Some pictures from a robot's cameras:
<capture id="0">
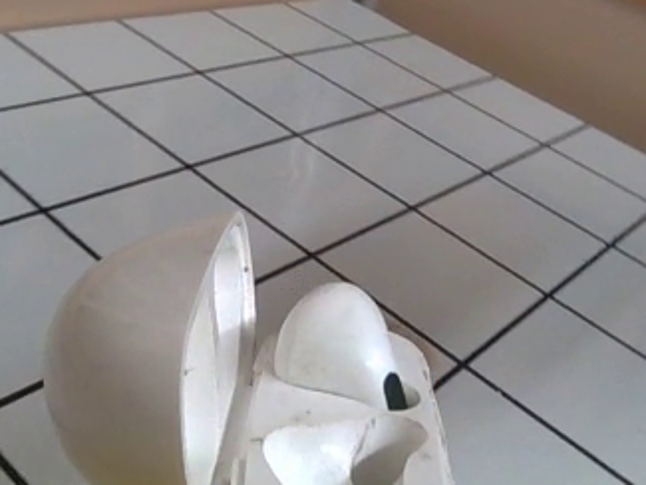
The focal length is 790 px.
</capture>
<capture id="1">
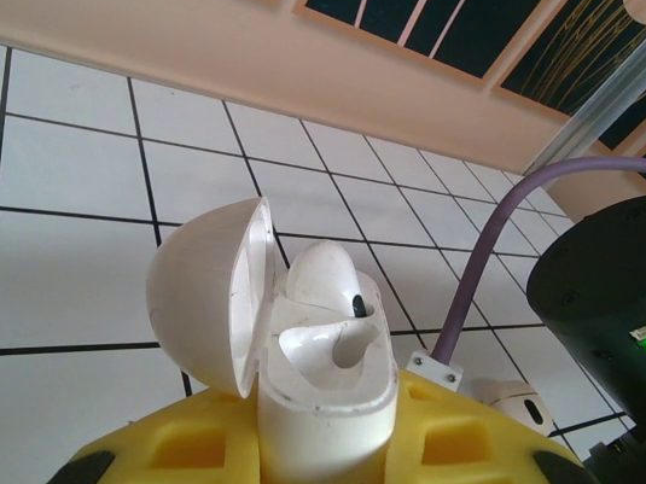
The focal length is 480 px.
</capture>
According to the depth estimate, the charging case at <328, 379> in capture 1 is 7.2cm from the camera.
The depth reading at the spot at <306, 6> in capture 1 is 51.2cm.
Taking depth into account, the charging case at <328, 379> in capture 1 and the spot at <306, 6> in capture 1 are 52.1cm apart.
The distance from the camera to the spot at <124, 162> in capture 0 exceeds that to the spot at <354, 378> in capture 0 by 37.1cm.
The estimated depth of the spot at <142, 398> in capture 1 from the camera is 24.9cm.
